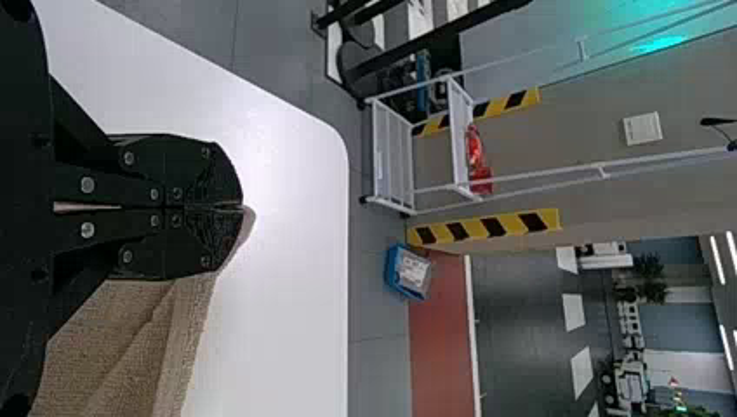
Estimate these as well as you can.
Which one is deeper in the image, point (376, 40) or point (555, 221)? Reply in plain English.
Point (376, 40) lies farther out.
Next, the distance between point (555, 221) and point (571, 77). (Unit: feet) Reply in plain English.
About 2.3 ft.
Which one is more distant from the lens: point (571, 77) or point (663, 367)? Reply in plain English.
The farther one is point (663, 367).
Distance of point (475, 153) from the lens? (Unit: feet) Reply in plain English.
About 5.7 ft.
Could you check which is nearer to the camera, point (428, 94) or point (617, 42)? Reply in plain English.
It looks like point (617, 42) is nearer.
